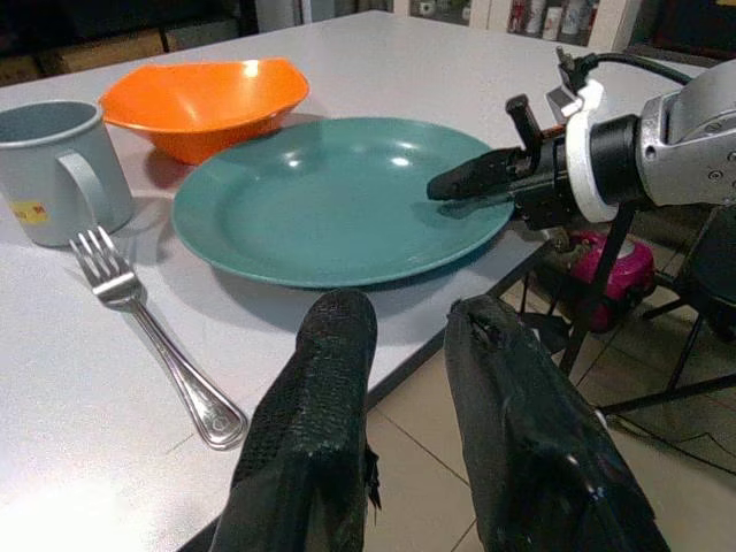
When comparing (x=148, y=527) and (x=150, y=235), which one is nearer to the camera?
(x=148, y=527)

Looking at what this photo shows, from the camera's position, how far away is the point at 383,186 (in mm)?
370

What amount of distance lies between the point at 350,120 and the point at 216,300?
0.21 m

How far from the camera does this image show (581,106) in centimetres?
27.6

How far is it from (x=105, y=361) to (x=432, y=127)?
29.3 centimetres

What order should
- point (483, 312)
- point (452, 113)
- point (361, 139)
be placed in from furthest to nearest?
point (452, 113) > point (361, 139) > point (483, 312)

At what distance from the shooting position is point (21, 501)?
0.610 feet

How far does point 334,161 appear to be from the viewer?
1.303ft

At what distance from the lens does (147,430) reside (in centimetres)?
21.2

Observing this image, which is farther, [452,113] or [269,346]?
[452,113]

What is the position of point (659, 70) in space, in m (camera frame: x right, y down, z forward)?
(0.170, -0.123, 0.274)

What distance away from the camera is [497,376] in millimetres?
70

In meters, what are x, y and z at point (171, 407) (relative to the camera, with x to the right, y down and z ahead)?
(-0.094, 0.061, 0.221)

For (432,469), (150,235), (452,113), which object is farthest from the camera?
(432,469)

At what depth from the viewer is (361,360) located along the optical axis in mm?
73

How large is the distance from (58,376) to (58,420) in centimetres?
2.8

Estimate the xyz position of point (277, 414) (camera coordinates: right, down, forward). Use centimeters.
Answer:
(-1.3, 1.8, 6.2)

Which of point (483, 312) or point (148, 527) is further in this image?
point (148, 527)

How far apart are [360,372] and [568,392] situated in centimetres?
3.0

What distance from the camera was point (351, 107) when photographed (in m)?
0.52

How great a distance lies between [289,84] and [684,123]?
332mm

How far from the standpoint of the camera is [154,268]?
302mm

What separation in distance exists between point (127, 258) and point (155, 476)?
0.17 meters
